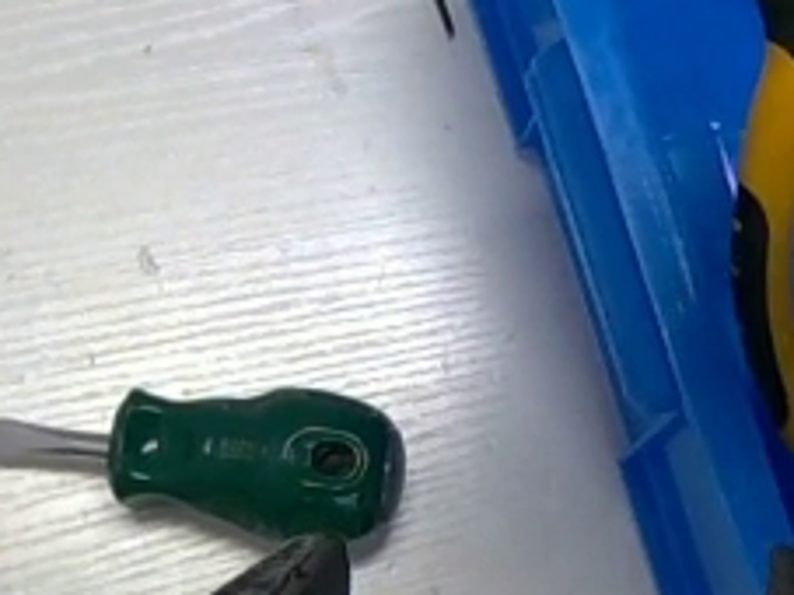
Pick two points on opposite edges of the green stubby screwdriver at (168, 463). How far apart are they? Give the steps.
Actual size ≈ 8.9 cm
Endpoints: (8, 463), (403, 463)
Size in pixels = 403 - 8 = 395 px
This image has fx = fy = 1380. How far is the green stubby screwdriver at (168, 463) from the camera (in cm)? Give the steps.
Distance from the camera = focal length · actual size / size in pixels = 1380 · 8.9 / 395 = 31.1 cm
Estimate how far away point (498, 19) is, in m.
0.335
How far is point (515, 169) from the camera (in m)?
0.343
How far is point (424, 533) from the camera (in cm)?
31.9
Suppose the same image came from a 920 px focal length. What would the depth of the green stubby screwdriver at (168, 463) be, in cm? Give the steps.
Distance from the camera = focal length · actual size / size in pixels = 920 · 8.9 / 395 = 20.7 cm
